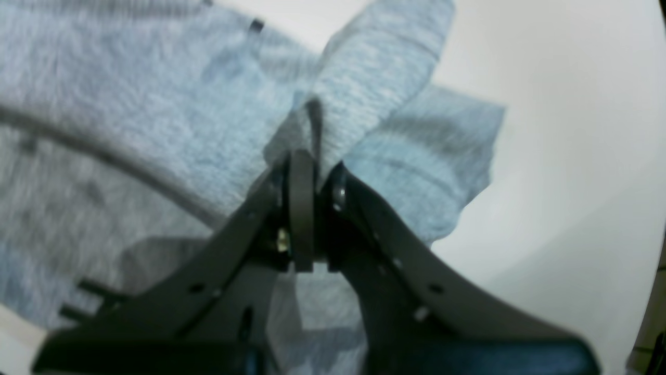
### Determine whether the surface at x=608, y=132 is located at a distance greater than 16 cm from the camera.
Yes.

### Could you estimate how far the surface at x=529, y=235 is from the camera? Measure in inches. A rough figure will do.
10

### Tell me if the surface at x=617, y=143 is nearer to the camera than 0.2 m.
No.

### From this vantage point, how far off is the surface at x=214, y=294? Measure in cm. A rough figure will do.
6

